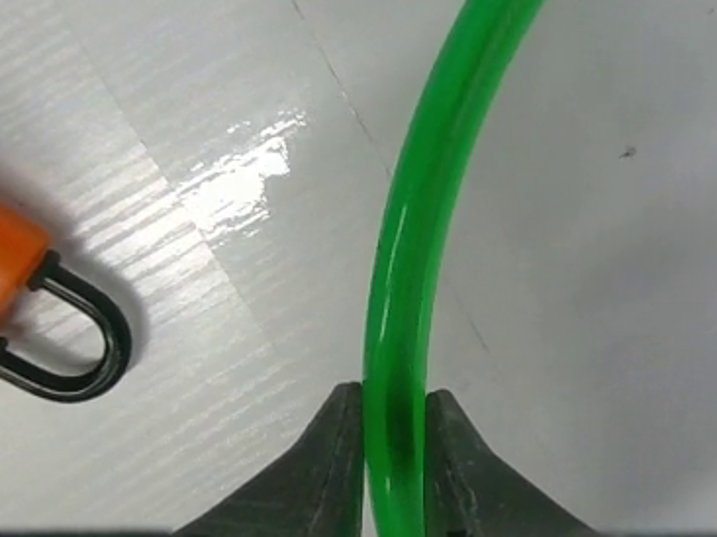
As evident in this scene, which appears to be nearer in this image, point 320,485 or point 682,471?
point 320,485

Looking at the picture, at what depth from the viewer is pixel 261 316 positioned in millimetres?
198

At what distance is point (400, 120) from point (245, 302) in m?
0.060

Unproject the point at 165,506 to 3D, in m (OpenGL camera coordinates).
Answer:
(-0.053, -0.065, -0.209)

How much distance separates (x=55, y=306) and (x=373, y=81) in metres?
0.097

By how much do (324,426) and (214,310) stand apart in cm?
8.7

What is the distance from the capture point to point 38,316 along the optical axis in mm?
197

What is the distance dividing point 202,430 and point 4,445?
5.2 cm

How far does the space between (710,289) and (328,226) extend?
0.102 meters

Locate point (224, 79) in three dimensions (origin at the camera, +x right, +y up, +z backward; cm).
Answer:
(-3.1, 4.4, -18.5)

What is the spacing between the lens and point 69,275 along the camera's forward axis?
0.610ft

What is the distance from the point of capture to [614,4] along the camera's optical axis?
18.3 cm

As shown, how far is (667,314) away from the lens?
0.199 metres

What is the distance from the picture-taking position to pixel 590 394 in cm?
20.4

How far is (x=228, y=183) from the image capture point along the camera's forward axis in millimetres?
191

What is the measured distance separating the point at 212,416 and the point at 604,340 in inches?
4.17

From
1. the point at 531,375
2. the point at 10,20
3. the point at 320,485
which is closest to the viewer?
the point at 320,485

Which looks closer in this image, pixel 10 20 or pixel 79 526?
pixel 10 20

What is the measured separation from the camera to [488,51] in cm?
12.8

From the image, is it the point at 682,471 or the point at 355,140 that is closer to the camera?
the point at 355,140

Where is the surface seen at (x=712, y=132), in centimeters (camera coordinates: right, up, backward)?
(8.9, 3.4, -18.9)

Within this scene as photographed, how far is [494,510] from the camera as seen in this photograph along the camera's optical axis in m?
0.083

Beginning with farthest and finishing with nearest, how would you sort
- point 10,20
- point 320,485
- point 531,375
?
point 531,375 > point 10,20 > point 320,485
